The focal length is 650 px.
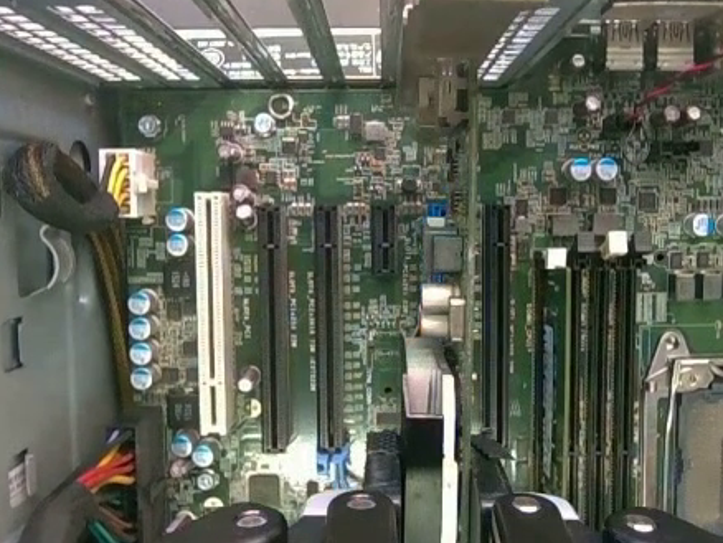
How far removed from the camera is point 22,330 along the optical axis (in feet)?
0.63

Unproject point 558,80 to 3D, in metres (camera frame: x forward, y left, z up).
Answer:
(0.232, -0.072, 0.070)

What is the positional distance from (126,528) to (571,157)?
203 mm

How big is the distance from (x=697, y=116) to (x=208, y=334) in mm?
189

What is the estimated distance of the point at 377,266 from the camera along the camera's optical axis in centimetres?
23.7

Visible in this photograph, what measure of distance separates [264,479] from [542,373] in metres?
0.11

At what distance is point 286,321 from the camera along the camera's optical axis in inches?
9.54

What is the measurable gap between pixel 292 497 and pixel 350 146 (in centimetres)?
13.3

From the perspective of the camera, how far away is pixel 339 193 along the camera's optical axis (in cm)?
24.0

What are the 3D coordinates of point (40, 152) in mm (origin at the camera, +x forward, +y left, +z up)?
(183, 88, 33)

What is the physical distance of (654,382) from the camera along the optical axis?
0.776 feet

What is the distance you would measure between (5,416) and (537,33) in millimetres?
175

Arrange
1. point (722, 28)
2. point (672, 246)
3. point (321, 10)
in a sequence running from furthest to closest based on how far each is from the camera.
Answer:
1. point (672, 246)
2. point (722, 28)
3. point (321, 10)

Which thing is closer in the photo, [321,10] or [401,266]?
[321,10]

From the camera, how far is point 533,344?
24.1 cm

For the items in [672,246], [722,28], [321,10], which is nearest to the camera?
[321,10]

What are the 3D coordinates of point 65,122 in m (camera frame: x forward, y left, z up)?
(0.213, 0.095, 0.048)

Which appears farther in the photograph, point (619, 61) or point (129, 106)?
point (129, 106)

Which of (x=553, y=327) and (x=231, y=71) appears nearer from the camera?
(x=231, y=71)

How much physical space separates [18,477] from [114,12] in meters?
0.13

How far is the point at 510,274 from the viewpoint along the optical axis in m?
0.24

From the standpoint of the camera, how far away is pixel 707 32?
21.1cm

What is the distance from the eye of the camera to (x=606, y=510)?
0.24 metres
